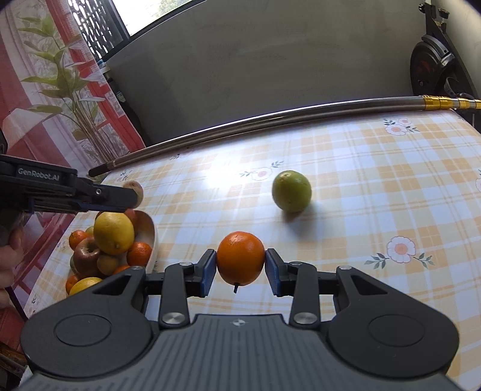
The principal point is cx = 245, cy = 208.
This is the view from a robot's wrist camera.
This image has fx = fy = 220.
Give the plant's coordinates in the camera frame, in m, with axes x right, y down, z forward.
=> (-0.739, -0.476, 0.685)
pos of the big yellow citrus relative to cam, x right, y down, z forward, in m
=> (-0.148, 0.035, 0.236)
